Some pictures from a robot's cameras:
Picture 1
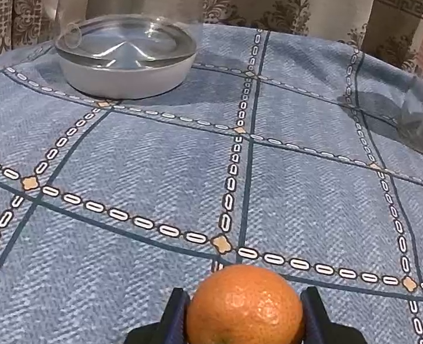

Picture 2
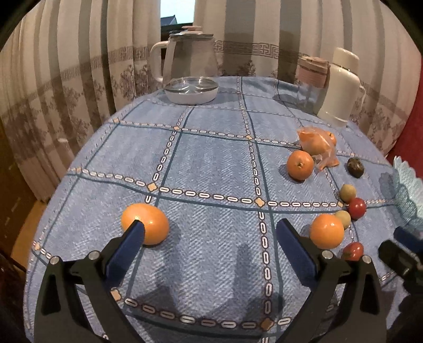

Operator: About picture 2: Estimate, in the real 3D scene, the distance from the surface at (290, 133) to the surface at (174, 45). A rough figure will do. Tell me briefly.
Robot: Best guess: 34 centimetres.
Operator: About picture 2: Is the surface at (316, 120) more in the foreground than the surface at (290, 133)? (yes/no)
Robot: No
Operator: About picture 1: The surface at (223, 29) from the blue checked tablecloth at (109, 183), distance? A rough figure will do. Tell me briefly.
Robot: It comes to 30 centimetres.
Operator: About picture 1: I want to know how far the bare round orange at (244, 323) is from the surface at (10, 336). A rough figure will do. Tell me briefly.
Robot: 12 centimetres
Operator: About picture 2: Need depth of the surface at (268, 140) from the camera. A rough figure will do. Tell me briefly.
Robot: That's 27 centimetres.
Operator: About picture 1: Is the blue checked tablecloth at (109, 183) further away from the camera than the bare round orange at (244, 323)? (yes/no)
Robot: Yes
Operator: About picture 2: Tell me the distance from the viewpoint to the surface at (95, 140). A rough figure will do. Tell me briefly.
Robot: The camera is 23 centimetres from the surface at (95, 140).
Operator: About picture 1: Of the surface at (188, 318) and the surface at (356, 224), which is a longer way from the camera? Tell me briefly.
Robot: The surface at (356, 224) is the farther one.
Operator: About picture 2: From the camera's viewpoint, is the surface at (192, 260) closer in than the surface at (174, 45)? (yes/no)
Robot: Yes
